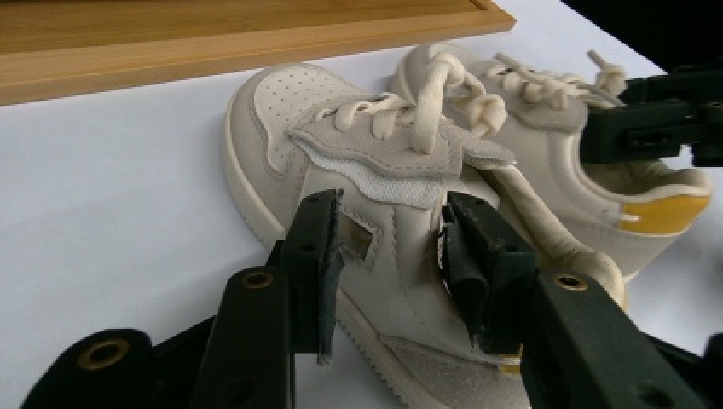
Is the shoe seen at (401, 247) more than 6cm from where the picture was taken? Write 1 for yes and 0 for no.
1
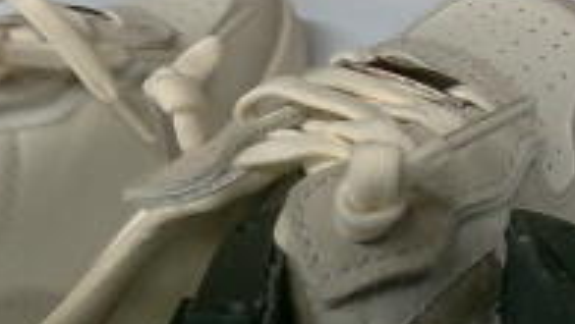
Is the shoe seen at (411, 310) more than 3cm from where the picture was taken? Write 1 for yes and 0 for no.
1
